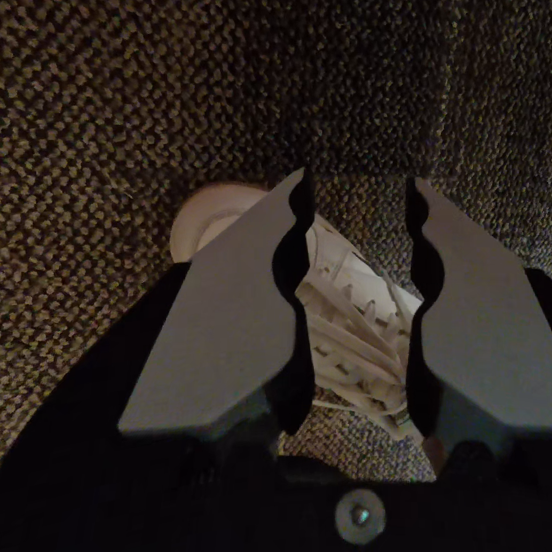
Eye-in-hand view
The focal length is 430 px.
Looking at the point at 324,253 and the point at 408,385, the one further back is the point at 324,253.
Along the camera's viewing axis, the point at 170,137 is 0.274 meters out.
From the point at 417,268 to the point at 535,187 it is 0.348 meters.
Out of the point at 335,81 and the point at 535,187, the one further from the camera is the point at 535,187.
